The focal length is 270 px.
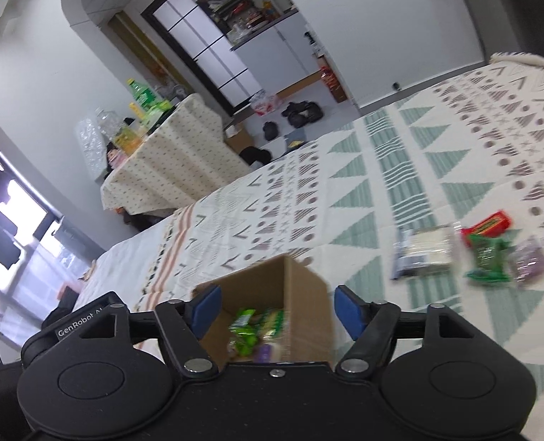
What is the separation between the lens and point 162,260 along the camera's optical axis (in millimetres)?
677

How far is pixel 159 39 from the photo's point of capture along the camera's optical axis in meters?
2.431

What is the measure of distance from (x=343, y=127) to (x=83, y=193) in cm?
158.6

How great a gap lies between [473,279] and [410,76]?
4.710 feet

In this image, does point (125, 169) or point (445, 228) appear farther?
point (125, 169)

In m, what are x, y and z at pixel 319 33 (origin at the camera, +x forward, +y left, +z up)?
(1.148, -0.246, 0.999)

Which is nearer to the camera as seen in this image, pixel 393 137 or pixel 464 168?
pixel 464 168

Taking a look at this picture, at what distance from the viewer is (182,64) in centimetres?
267.3

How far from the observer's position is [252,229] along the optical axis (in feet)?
1.711

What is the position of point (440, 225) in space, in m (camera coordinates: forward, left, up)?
(0.273, -0.201, -0.005)

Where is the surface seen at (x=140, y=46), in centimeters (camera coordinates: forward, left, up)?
(239.3, 158.0, 209.2)

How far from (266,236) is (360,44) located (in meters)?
1.267

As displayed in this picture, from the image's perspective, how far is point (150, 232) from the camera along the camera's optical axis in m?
0.873

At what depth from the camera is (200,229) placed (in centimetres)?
66.8

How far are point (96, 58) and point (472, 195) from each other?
192.1 cm

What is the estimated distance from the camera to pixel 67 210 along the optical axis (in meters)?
1.351

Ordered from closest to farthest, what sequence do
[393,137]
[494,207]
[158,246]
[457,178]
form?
[494,207] < [457,178] < [393,137] < [158,246]

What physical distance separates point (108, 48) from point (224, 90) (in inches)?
71.05

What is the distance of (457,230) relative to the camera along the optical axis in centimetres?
25.2

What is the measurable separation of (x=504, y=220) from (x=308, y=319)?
0.776ft

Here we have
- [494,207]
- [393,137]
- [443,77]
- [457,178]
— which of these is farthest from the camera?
[443,77]

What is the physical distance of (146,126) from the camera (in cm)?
83.4

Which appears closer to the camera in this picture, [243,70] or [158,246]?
[158,246]
